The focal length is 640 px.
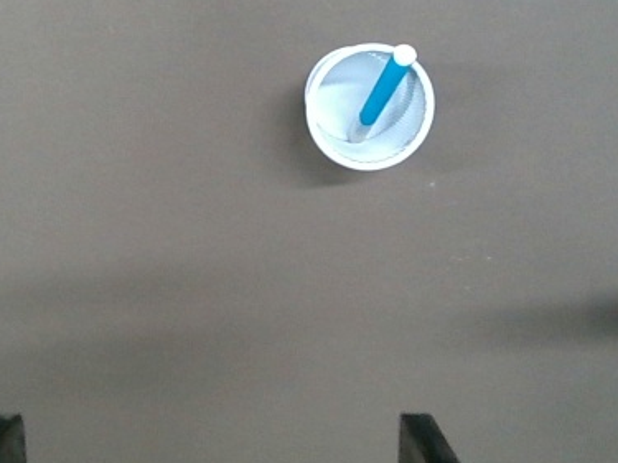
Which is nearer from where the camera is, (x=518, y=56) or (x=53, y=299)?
(x=518, y=56)

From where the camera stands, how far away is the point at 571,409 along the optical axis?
2.093ft

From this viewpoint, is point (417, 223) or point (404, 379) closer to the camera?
point (417, 223)

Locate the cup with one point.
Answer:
(337, 127)

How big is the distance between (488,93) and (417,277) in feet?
0.569

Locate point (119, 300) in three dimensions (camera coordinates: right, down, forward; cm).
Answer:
(-18.0, 6.6, 59.2)

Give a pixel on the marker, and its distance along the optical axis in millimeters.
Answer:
(384, 93), 468 millimeters

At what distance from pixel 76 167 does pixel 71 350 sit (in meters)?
0.182

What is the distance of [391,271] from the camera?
0.594 meters

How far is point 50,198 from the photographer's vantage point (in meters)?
0.564

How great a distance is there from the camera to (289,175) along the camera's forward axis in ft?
1.861

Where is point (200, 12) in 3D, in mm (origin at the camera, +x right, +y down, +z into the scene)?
(-92, -185, 526)

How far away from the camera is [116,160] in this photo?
557mm

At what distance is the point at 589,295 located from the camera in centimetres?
60.8

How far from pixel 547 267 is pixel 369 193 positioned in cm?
17.5

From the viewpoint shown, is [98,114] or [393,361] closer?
[98,114]

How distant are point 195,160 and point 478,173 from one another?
0.817ft

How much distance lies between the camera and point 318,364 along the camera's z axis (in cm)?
61.7

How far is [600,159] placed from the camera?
575mm
